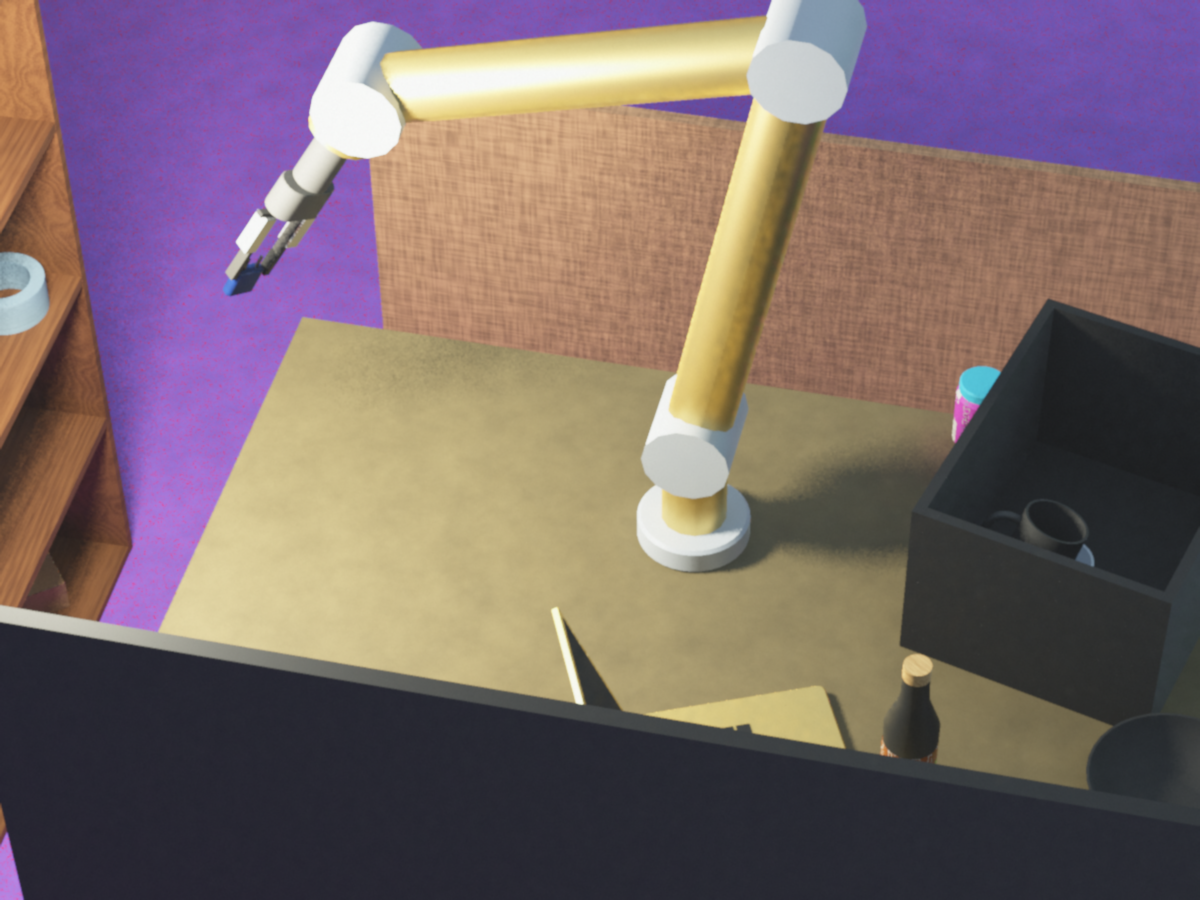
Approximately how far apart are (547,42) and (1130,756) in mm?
1006

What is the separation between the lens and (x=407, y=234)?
409.6cm

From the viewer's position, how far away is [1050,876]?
268.1cm

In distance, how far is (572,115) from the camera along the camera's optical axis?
152.83 inches

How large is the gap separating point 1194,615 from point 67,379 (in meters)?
1.662

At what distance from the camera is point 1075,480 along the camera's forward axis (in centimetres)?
353.4

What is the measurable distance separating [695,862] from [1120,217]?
1.355 meters

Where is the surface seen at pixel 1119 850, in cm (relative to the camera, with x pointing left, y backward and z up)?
(-46.9, -263.3, -36.2)

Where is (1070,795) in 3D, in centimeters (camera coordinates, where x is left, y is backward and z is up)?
(-42.2, -261.2, -31.0)

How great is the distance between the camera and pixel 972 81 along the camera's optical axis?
16.846 feet

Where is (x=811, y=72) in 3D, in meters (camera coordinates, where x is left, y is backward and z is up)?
(-0.211, -2.904, 0.376)

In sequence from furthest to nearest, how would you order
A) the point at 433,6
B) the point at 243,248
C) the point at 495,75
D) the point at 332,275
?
the point at 433,6, the point at 332,275, the point at 243,248, the point at 495,75

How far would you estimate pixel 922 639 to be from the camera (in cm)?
332.0

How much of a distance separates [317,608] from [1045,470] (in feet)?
2.948

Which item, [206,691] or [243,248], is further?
[243,248]

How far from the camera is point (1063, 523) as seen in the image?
328.4 centimetres

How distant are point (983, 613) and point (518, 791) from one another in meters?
0.703

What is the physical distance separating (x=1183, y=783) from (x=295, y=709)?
1.028 metres

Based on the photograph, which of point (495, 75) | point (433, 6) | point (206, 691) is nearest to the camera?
point (206, 691)

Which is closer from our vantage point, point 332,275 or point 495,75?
point 495,75

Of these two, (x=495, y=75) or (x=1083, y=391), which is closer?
(x=495, y=75)

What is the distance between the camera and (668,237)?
3.990 meters

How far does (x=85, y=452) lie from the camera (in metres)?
4.078
